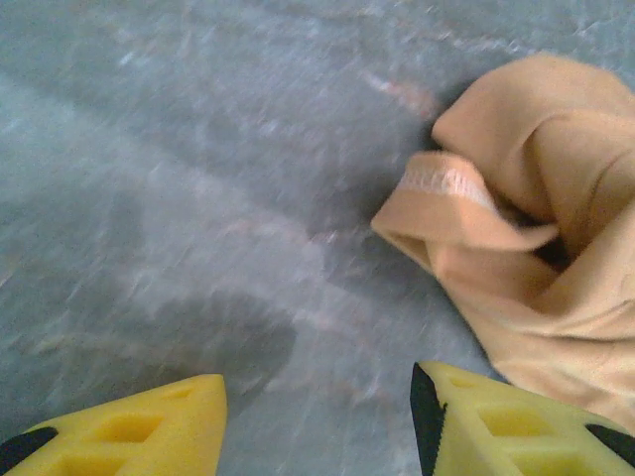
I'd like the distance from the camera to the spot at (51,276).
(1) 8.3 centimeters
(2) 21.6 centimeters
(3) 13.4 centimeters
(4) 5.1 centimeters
1
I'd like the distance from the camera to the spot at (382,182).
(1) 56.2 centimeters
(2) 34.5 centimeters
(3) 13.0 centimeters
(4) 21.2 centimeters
3
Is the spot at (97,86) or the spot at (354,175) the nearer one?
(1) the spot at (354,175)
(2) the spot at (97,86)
2
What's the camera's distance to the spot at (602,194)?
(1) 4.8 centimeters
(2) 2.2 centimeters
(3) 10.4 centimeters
3
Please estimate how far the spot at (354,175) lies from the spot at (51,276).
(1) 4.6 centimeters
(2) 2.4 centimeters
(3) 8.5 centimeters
3
